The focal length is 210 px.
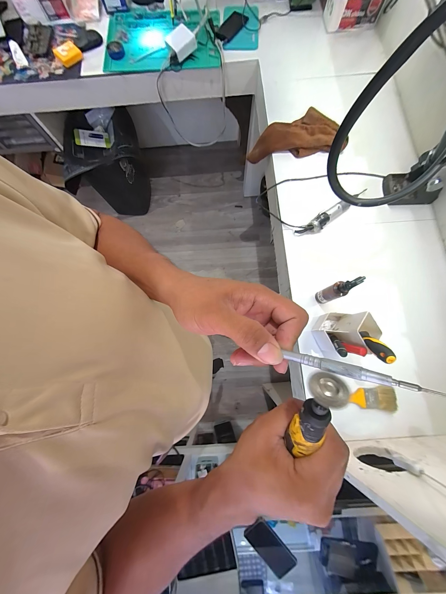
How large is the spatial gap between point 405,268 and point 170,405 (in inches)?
29.02

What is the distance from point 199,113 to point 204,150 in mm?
722

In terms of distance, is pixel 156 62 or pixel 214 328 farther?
pixel 156 62

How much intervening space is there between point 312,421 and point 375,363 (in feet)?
1.77

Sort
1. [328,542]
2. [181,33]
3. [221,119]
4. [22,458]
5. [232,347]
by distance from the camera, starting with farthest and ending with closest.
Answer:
[232,347], [221,119], [181,33], [328,542], [22,458]

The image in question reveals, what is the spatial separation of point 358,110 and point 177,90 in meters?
0.89

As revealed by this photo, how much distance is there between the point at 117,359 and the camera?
19.1cm

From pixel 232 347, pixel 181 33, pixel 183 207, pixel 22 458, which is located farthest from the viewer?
pixel 183 207

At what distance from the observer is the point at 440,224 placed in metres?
0.62

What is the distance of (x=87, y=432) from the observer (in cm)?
15.7

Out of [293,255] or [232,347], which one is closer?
[293,255]

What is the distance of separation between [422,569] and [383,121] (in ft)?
4.71

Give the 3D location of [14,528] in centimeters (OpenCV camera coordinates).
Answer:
(-12.2, 13.6, 12.4)

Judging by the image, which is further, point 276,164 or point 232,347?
point 232,347

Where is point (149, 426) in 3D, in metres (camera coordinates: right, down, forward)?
(-0.077, 0.135, 0.223)

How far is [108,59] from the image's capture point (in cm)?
77.5

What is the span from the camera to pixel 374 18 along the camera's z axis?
748mm

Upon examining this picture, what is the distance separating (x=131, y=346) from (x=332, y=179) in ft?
1.48

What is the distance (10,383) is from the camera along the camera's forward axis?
0.13m

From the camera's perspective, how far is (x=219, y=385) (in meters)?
1.31

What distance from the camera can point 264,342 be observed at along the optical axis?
164 mm

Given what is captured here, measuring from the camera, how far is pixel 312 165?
733 millimetres

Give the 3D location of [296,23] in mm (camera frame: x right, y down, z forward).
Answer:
(284, -1053, 819)
